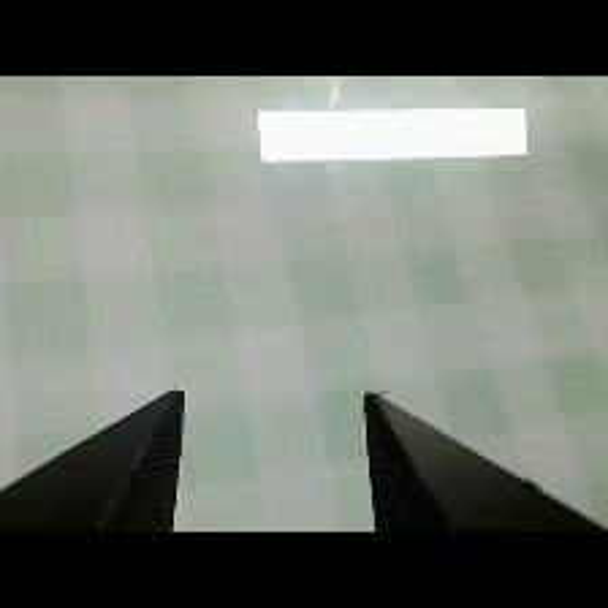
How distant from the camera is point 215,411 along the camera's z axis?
34.3cm

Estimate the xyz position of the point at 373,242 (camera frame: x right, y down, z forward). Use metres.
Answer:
(0.055, -0.044, 0.403)

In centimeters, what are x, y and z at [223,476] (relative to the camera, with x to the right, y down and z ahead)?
(-3.0, 8.3, 33.2)

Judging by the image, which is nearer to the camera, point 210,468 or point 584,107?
point 210,468

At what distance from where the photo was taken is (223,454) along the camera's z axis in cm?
33.6

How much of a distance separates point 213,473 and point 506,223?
0.834ft

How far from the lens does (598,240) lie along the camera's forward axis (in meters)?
0.45

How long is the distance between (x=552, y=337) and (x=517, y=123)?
0.16 meters

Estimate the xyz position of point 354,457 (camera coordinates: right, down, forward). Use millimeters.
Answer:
(38, 77, 353)

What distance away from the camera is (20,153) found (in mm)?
362

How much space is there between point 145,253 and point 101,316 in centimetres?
4.3

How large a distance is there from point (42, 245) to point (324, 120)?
19.5 centimetres

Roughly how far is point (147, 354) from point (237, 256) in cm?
7.8

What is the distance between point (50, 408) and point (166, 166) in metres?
0.15

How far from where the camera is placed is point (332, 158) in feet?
1.37

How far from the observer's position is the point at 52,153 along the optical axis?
1.200 feet

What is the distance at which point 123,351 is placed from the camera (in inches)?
13.42

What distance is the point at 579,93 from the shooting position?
1.628 feet

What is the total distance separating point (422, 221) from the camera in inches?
16.44
